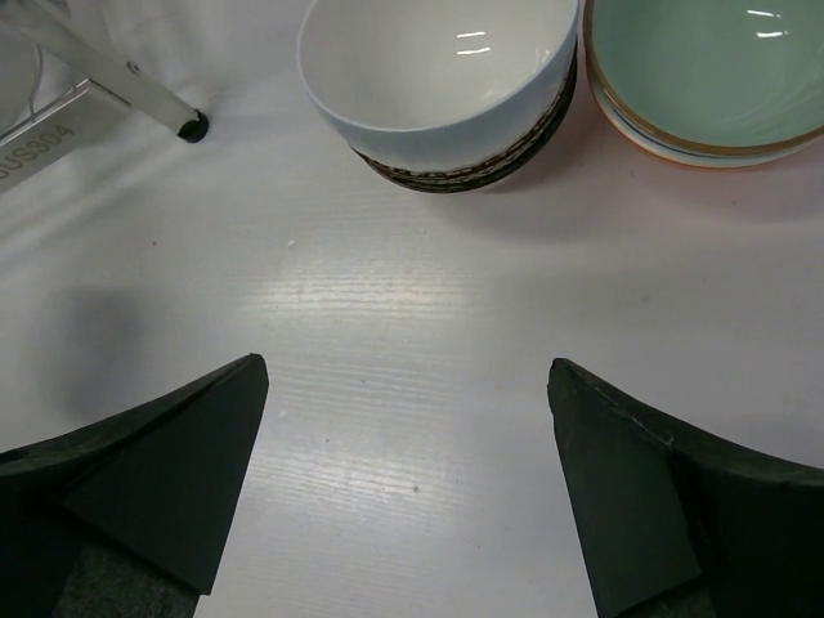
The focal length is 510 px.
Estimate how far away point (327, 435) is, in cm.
30.4
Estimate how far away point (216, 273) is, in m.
0.338
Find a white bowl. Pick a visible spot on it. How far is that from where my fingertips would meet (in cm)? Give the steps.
Where the fingertips would meet: at (404, 369), depth ≈ 14.9 cm
White bowl: at (430, 86), depth ≈ 24.2 cm
Forward = object depth - fingertip depth = 24.2 - 14.9 = 9.3 cm
Right of the fingertips ≈ 0.9 cm
Down from the fingertips ≈ -12.4 cm
Distance = √(forward² + right² + down²) = √(9.3² + 0.9² + (-12.4)²) = 15.5 cm
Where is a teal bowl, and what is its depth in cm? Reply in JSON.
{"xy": [719, 77], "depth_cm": 26.8}
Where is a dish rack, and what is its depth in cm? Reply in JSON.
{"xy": [112, 86], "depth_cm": 29.4}
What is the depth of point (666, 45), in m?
0.271
